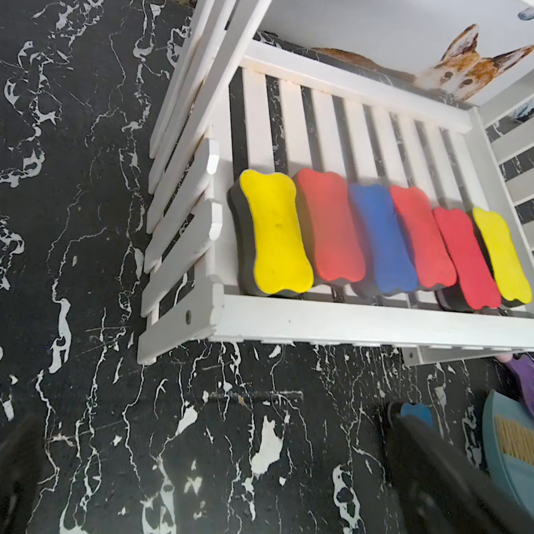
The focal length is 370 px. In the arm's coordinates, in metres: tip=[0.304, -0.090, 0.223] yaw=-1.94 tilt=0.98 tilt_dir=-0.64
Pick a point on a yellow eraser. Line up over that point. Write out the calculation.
Yellow eraser: at (511, 281)
Spot straight below the gripper: (109, 426)
Gap right in the picture ≈ 0.259 m
Gap up in the picture ≈ 0.090 m
Picture right, in the arm's axes = (cos(yaw), sin(yaw)) = (cos(-1.94), sin(-1.94)) = (-0.361, -0.933)
Picture up, in the arm's axes = (-sin(yaw), cos(yaw)) = (0.933, -0.361)
Move = gap right * picture right + gap up * picture up = 0.259 * (-0.361, -0.933) + 0.090 * (0.933, -0.361) = (-0.010, -0.274) m
Goal = tip + move = (0.304, -0.090) + (-0.010, -0.274) = (0.294, -0.364) m
Distance to move = sqrt((-0.010)^2 + (-0.274)^2) = 0.274 m
Lined up to begin with (within 0.02 m)? 0.274 >= 0.02, so no
